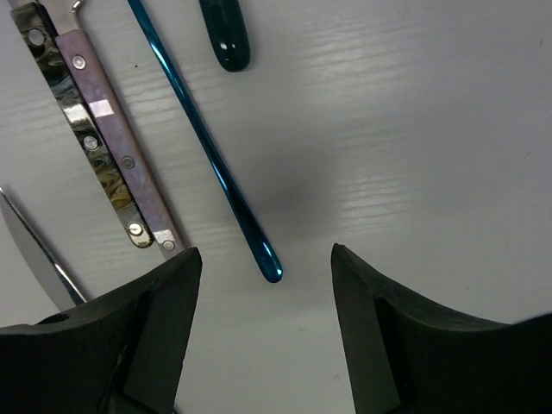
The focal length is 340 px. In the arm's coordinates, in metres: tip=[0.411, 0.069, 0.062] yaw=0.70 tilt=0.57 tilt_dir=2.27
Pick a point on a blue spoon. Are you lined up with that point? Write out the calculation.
Blue spoon: pixel (211, 147)
Where the gripper would land: (268, 226)
Gap right in the image ~ -0.026 m
Gap up in the image ~ 0.043 m
Image right, in the arm's axes = (cos(yaw), sin(yaw)) = (cos(0.70), sin(0.70)) = (0.765, 0.644)
Image up, in the arm's axes = (-sin(yaw), cos(yaw)) = (-0.644, 0.765)
Move = gap right * image right + gap up * image up = -0.026 * (0.765, 0.644) + 0.043 * (-0.644, 0.765) = (-0.048, 0.016) m
Goal = tip + move = (0.411, 0.069) + (-0.048, 0.016) = (0.363, 0.085) m
Length of the move = sqrt((-0.048)**2 + 0.016**2) = 0.051 m
Lined up (within 0.02 m)? 0.051 >= 0.02, so no
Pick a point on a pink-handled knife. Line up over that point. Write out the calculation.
Pink-handled knife: pixel (103, 142)
Where the gripper would land: (268, 226)
Gap right in the image ~ -0.077 m
Gap up in the image ~ 0.047 m
Image right, in the arm's axes = (cos(yaw), sin(yaw)) = (cos(0.70), sin(0.70)) = (0.765, 0.644)
Image up, in the arm's axes = (-sin(yaw), cos(yaw)) = (-0.644, 0.765)
Move = gap right * image right + gap up * image up = -0.077 * (0.765, 0.644) + 0.047 * (-0.644, 0.765) = (-0.089, -0.014) m
Goal = tip + move = (0.411, 0.069) + (-0.089, -0.014) = (0.322, 0.055) m
Length of the move = sqrt((-0.089)**2 + (-0.014)**2) = 0.090 m
Lined up already (within 0.02 m)? 0.090 >= 0.02, so no
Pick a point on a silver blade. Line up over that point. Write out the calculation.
Silver blade: pixel (34, 254)
Where the gripper would land: (268, 226)
Gap right in the image ~ -0.129 m
Gap up in the image ~ -0.015 m
Image right, in the arm's axes = (cos(yaw), sin(yaw)) = (cos(0.70), sin(0.70)) = (0.765, 0.644)
Image up, in the arm's axes = (-sin(yaw), cos(yaw)) = (-0.644, 0.765)
Move = gap right * image right + gap up * image up = -0.129 * (0.765, 0.644) + (-0.015) * (-0.644, 0.765) = (-0.089, -0.095) m
Goal = tip + move = (0.411, 0.069) + (-0.089, -0.095) = (0.322, -0.026) m
Length of the move = sqrt((-0.089)**2 + (-0.095)**2) = 0.130 m
Lined up already (within 0.02 m)? 0.130 >= 0.02, so no
